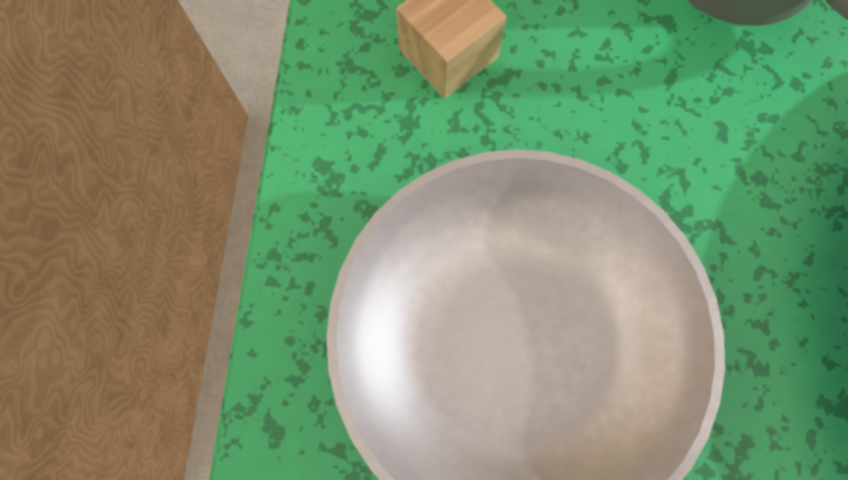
What depth would a depth sensor at the camera report for the bowl at (525, 328)? Give it in inches. A rough figure will do. roughly 9 inches
Is the block at (450, 39) less than 4 inches out from the lens? no
When you look at this picture and think about how far things are from the camera, which would you say is nearer, the spot at pixel (617, 262) or the spot at pixel (225, 196)? the spot at pixel (617, 262)
At what distance from the camera does the spot at pixel (760, 18) appear? Give it in inches. A rough figure will do. roughly 10 inches
Depth to the spot at pixel (506, 238), please. Give it in inches. A rough figure will do. roughly 9 inches
Estimate the depth separation of the spot at pixel (826, 5) relative to the spot at pixel (431, 177). Give it in inches. A rough figure will do. roughly 2 inches
Could you estimate how far the spot at pixel (558, 102) is from the camera? Give it in inches. A rough figure will do. roughly 10 inches
What is the distance between the block at (450, 39) and the bowl at (525, 328), measured point to point? Give it in inches. A rough figure will do. roughly 4 inches
